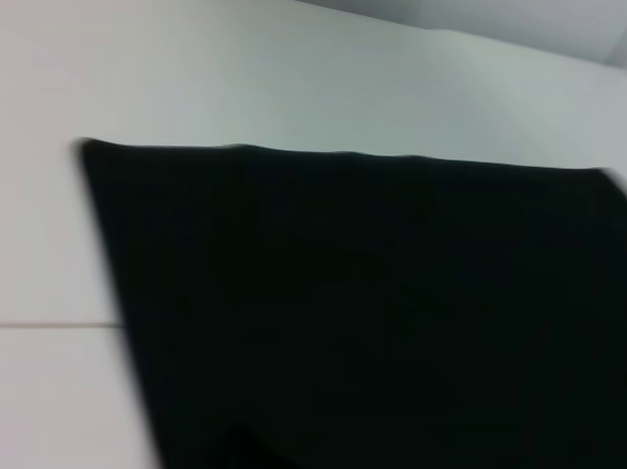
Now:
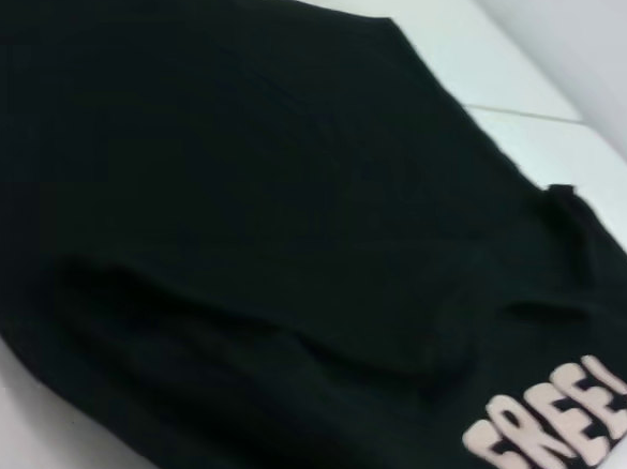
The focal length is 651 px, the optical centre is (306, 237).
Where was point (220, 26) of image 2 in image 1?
[511, 278]
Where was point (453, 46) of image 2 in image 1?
out of view
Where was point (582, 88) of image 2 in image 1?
out of view
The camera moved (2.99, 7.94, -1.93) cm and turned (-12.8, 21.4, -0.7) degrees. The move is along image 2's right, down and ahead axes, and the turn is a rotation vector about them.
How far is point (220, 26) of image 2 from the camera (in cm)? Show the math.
In image 1: (511, 278)
Lens distortion: small
Corrected for the turn = (511, 278) rotated by (12.8, -21.4, 0.7) degrees = (262, 132)
Disparity in y = 132 - 26 = 106 px
Pixels from centre = 132 - 237 = -105 px
Depth = (focal length × move down - pixels from centre × move ahead) / disparity = (651 × 7.94 - (-105) × (-1.93)) / 106 = (5168.94 - 202.65) / 106 = 4966.29 / 106 = 46.9 cm
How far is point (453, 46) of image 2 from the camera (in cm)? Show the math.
In image 1: out of view, so can't triangulate
Depth ≈ 77.5 cm
